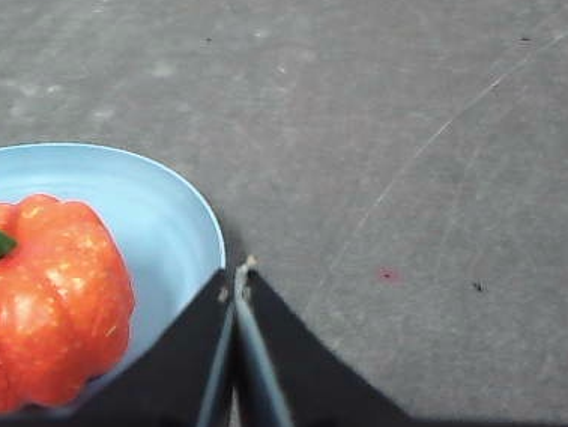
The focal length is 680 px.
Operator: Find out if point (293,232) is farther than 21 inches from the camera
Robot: Nope
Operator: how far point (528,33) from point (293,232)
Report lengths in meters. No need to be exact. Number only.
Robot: 0.26
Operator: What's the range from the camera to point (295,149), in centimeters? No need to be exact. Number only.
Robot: 38
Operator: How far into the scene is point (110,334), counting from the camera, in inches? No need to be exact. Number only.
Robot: 9
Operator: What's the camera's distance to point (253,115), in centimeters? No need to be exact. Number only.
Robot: 41
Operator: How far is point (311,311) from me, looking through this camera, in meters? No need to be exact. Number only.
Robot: 0.29
